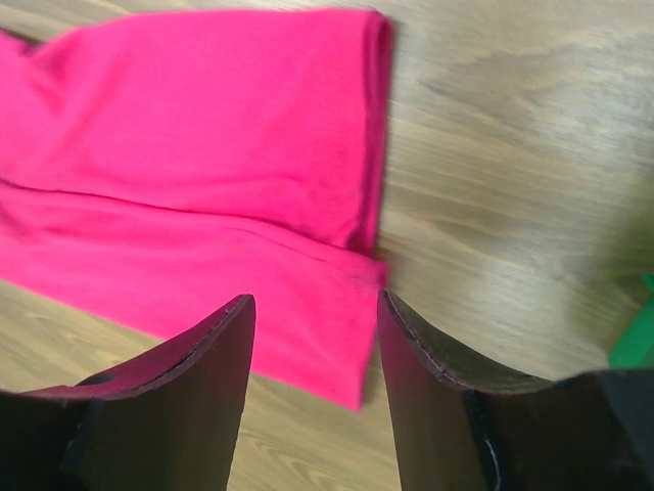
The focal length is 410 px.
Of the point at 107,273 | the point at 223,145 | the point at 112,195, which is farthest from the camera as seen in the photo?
the point at 107,273

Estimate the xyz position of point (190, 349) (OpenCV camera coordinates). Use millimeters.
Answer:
(-31, 23, 91)

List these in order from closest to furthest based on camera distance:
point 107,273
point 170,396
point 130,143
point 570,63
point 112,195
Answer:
1. point 170,396
2. point 570,63
3. point 130,143
4. point 112,195
5. point 107,273

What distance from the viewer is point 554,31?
0.15 meters

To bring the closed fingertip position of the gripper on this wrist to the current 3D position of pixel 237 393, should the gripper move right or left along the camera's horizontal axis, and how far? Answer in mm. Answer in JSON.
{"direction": "left", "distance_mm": 21}

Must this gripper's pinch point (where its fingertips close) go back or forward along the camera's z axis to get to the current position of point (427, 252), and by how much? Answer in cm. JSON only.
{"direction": "forward", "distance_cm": 5.0}

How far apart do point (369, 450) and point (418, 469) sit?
7.87 inches

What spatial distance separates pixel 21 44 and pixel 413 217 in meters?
0.27

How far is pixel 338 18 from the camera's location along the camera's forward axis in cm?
17.4

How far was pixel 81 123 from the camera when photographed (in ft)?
0.84

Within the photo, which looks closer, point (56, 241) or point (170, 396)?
point (170, 396)

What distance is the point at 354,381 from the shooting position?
241 mm

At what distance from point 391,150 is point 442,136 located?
24 mm

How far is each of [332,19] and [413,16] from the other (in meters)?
0.04

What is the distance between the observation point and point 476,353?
0.290ft

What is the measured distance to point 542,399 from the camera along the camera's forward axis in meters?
0.04

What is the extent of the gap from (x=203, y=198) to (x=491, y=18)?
0.17 m

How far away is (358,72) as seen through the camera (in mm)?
179

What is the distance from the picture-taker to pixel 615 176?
15.8 cm

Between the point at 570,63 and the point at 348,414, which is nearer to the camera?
the point at 570,63

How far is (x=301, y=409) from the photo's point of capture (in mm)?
272

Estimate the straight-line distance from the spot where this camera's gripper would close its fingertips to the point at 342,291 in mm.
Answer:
74

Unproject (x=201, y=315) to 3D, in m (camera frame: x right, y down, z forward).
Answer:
(-0.087, 0.046, 0.276)

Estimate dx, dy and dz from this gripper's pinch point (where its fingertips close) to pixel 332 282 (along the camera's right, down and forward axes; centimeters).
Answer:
(0.7, 0.0, 7.4)

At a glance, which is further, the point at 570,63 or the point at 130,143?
the point at 130,143

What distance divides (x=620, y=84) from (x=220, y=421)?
177 mm

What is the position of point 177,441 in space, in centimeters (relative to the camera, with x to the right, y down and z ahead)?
(-2.8, 3.5, 7.3)
